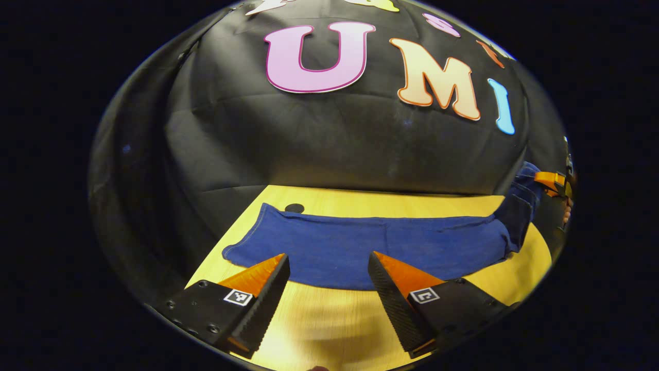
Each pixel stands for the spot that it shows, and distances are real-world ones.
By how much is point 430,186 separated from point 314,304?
0.516 metres

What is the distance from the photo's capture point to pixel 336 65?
0.319 m

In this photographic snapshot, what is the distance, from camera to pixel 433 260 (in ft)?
0.843

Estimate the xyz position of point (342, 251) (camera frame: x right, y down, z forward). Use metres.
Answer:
(0.025, 0.140, 0.302)

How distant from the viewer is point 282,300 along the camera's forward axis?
19.5 centimetres

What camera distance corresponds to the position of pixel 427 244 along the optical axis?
1.000 ft

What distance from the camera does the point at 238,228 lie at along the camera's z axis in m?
0.349

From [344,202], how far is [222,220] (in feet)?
1.704

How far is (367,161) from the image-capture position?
0.468 meters

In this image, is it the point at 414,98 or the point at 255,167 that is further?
the point at 255,167

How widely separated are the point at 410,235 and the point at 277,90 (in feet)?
1.809

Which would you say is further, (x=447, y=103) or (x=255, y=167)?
(x=255, y=167)

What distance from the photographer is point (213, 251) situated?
0.265m

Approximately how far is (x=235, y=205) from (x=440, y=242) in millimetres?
682

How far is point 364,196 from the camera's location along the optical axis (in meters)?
0.506

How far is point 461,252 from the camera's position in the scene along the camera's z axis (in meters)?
0.263

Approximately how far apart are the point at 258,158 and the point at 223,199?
24.7cm

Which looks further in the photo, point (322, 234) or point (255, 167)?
point (255, 167)

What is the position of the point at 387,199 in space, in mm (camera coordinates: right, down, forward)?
(180, 36, 489)

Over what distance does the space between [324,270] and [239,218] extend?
0.276 metres

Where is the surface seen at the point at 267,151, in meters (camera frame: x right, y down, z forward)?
(-0.192, -0.134, 0.478)
